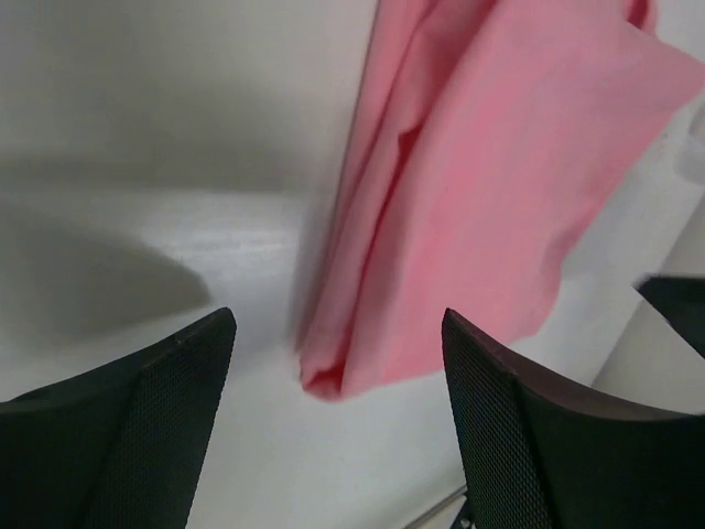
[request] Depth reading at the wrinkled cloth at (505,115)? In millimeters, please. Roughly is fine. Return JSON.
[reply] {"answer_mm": 180}
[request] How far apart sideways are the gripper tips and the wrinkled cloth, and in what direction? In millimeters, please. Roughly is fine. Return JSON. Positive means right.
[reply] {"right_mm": 69}
